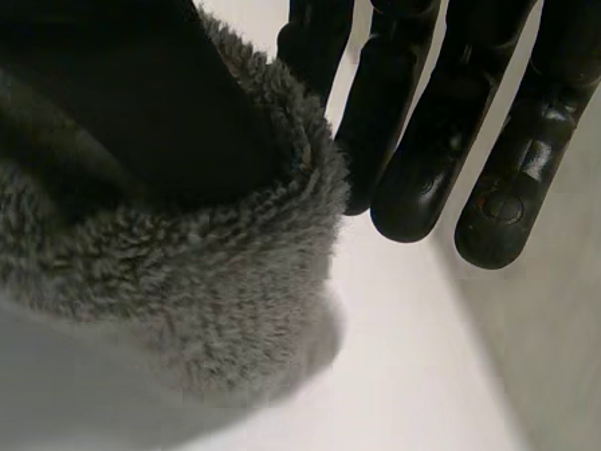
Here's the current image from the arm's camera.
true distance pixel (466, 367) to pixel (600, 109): 32.8 centimeters
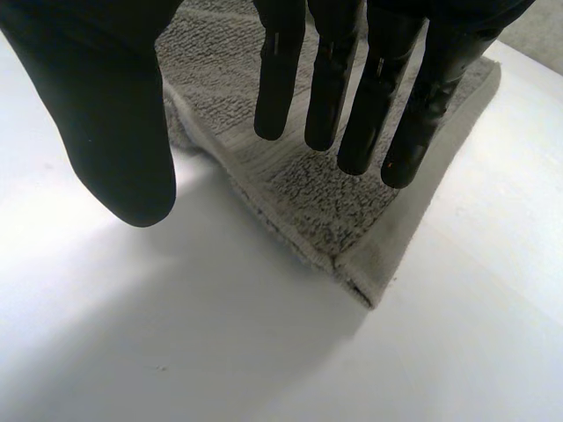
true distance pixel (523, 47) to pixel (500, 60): 9.9 centimeters
